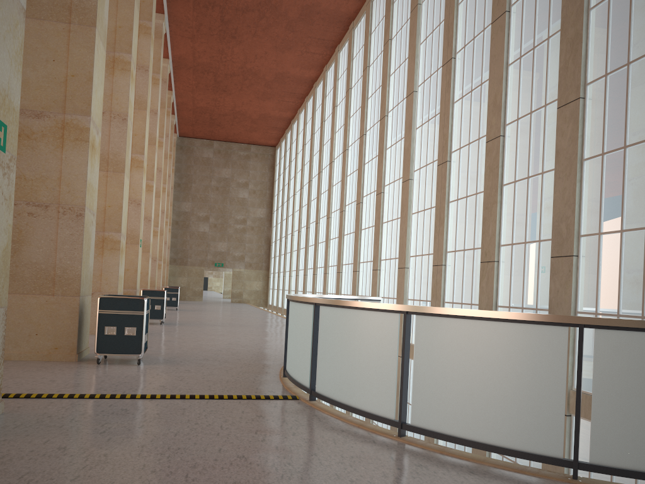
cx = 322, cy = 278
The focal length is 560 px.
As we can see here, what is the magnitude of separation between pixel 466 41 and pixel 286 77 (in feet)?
82.0

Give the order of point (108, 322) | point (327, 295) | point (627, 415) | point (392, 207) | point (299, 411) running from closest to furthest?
point (627, 415) < point (299, 411) < point (108, 322) < point (327, 295) < point (392, 207)

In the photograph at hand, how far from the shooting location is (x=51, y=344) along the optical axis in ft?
41.2

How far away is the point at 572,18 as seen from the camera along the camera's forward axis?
12734 mm

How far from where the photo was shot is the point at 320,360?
363 inches

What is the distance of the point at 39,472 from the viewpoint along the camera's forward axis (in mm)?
5422

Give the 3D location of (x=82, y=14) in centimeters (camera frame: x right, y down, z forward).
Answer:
(-548, -605, 1275)

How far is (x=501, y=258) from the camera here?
15.4 m

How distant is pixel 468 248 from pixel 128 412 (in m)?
12.1

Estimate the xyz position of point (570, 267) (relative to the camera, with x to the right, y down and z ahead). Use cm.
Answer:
(549, -24, 1231)

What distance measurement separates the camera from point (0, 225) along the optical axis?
7.24 m

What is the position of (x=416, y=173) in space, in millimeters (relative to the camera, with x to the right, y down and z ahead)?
(3651, -4094, 21757)

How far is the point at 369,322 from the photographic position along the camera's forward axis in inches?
315

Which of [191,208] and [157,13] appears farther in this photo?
[191,208]

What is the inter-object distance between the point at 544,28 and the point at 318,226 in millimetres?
24867

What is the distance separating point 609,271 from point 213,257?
5164 cm

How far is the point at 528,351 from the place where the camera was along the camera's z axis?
20.7ft

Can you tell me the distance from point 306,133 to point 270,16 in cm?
1330

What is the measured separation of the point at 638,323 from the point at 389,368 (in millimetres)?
3093

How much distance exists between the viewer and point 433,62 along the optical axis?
20678 mm

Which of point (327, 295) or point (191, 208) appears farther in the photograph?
point (191, 208)

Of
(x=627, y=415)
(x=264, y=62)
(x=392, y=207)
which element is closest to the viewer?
(x=627, y=415)

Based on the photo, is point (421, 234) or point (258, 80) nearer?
point (421, 234)
